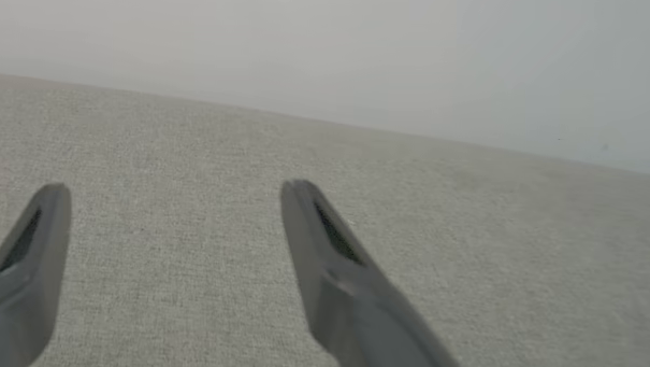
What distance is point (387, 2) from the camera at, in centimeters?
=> Somewhere near 60.6 cm.
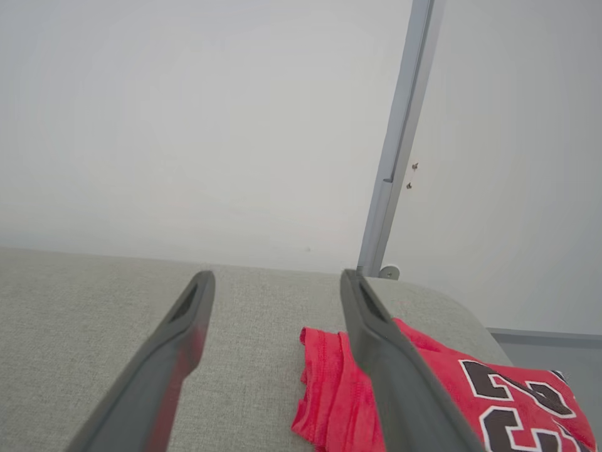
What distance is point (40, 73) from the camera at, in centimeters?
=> Somewhere near 43.6 cm.
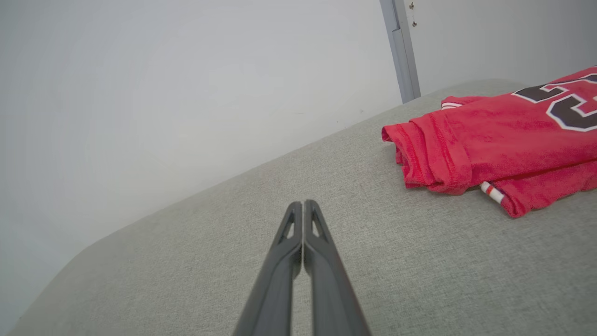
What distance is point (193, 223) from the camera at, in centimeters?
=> Somewhere near 36.5 cm.
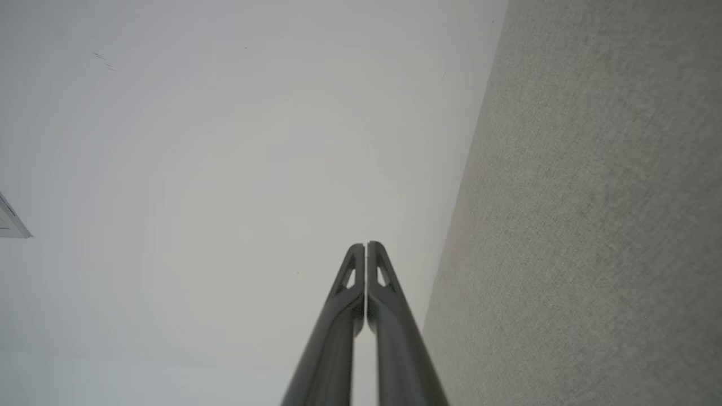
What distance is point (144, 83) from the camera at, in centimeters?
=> Somewhere near 43.1 cm.
